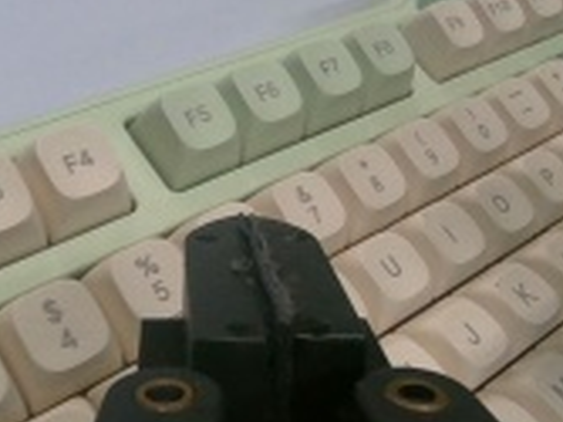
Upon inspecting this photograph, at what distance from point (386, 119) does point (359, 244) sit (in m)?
0.043

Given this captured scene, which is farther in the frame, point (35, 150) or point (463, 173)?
point (463, 173)

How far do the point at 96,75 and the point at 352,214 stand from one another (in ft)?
0.295

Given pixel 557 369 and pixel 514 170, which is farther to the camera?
pixel 514 170

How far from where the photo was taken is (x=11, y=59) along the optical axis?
7.69 inches

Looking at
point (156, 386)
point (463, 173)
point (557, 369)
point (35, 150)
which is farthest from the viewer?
point (463, 173)

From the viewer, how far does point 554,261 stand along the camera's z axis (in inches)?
6.58

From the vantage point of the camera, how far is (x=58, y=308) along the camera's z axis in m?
0.114

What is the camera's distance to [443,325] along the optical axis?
14.6 centimetres

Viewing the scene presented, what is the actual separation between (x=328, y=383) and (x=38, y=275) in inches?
2.61

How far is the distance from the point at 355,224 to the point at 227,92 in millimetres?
38

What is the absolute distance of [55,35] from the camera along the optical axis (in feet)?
0.678

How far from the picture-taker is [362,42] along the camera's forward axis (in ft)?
0.587

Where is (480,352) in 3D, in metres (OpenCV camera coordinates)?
(0.037, 0.027, 0.144)

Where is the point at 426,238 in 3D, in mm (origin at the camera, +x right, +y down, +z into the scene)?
(29, 6, 157)

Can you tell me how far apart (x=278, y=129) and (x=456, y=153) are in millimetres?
42

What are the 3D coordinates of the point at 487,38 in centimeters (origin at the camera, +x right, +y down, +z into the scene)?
(5.3, -4.5, 20.7)

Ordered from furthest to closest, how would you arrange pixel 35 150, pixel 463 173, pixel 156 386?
pixel 463 173
pixel 35 150
pixel 156 386

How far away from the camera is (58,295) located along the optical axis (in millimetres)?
115

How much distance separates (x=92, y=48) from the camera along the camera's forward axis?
20.9cm

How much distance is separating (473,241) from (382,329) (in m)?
0.032

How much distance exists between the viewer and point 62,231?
129 mm
